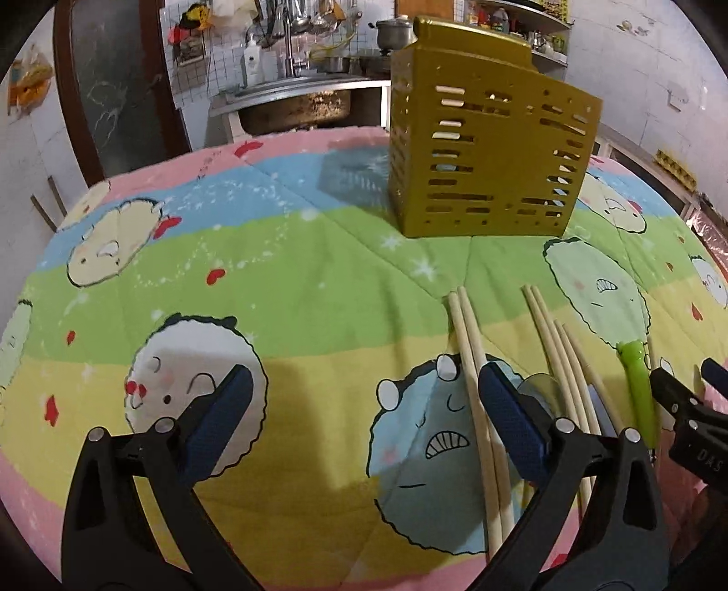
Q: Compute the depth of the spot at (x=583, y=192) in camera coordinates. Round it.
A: approximately 25 centimeters
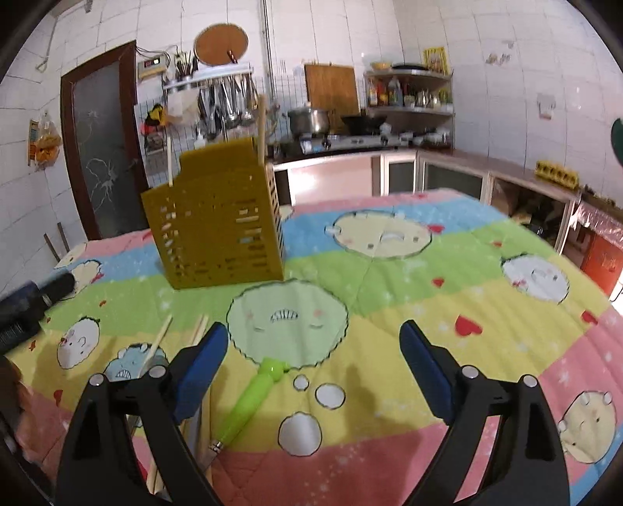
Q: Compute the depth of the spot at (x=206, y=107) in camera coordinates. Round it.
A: approximately 119 centimeters
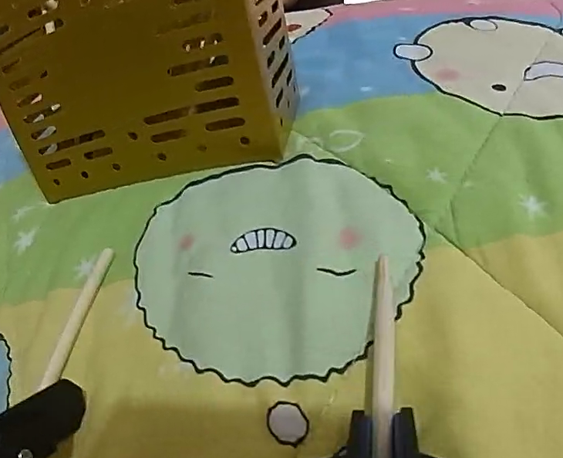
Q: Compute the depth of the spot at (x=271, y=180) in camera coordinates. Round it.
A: approximately 21 centimeters
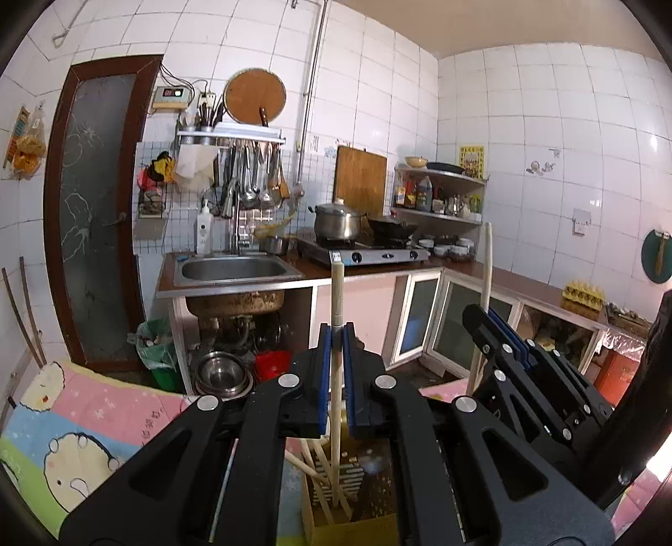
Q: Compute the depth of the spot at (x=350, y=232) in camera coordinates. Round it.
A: approximately 128 centimeters
